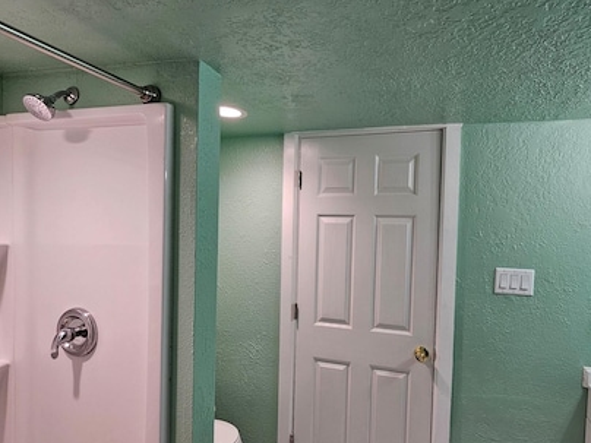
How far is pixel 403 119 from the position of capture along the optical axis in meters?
1.74

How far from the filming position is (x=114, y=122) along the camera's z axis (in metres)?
1.28

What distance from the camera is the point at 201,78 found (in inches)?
48.2

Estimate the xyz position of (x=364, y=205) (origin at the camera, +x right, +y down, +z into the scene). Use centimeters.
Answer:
(38, -8, 192)

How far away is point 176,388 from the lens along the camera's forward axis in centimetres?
119

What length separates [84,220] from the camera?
1324 mm

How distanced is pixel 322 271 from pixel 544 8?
1.47m

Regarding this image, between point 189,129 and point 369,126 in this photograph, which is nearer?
point 189,129

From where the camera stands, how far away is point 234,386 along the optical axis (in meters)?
2.20

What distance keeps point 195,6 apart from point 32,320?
3.84ft

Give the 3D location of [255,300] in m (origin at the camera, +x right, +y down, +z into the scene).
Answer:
(-0.21, 0.46, 2.16)

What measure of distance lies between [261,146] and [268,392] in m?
1.40

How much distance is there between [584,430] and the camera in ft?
4.84

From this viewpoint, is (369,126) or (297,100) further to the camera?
(369,126)

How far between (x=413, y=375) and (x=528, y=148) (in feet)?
4.06

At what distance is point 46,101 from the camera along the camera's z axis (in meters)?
1.20

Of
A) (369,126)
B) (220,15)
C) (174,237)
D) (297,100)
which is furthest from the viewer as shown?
(369,126)

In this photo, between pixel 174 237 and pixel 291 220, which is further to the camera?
pixel 291 220

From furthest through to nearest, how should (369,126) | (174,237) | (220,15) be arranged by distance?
(369,126)
(174,237)
(220,15)

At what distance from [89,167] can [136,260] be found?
1.15 feet

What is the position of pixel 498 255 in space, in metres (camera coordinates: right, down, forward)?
(0.97, 0.16, 1.64)

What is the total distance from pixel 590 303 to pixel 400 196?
992mm

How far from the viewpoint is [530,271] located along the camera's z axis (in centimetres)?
157
